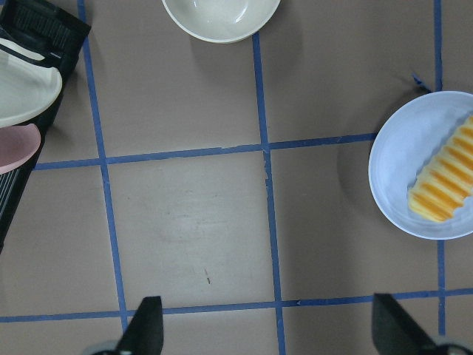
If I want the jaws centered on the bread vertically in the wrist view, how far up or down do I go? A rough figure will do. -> Looks like 2 cm up.
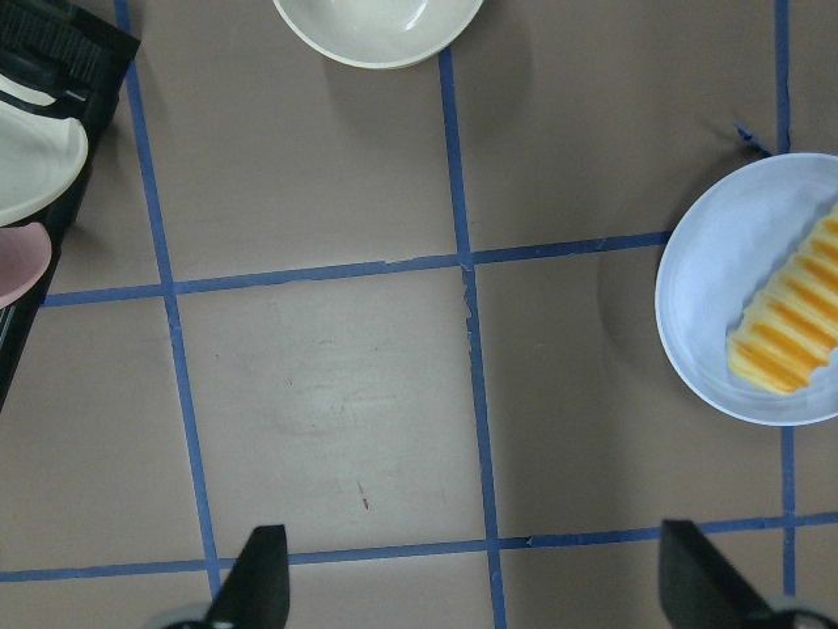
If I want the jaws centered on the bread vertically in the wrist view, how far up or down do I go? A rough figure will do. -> Looks like 1 cm up.
